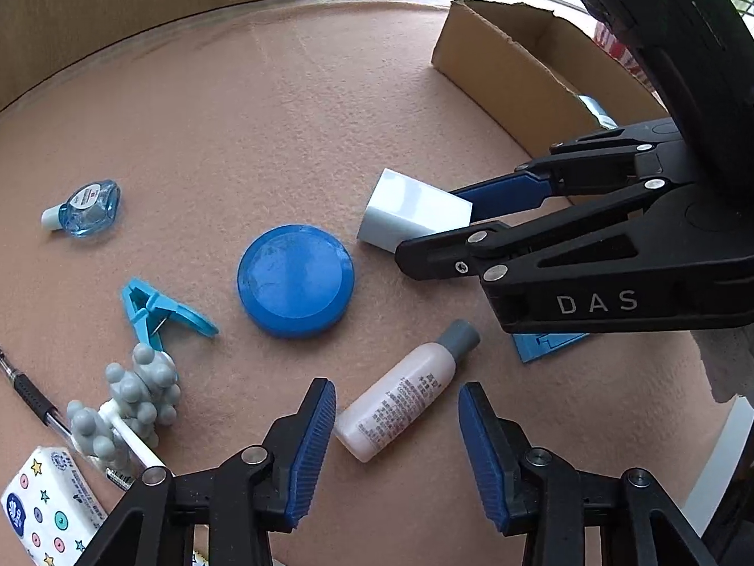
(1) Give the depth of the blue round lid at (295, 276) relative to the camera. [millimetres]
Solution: The depth is 136 millimetres.
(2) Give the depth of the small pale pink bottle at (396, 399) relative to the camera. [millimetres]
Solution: The depth is 123 millimetres.
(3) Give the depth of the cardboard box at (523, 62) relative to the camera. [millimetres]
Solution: The depth is 182 millimetres.
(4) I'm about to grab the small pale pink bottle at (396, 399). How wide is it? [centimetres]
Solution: 2.0 centimetres or so.
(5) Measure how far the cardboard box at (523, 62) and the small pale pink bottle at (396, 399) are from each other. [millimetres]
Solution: They're about 216 millimetres apart.
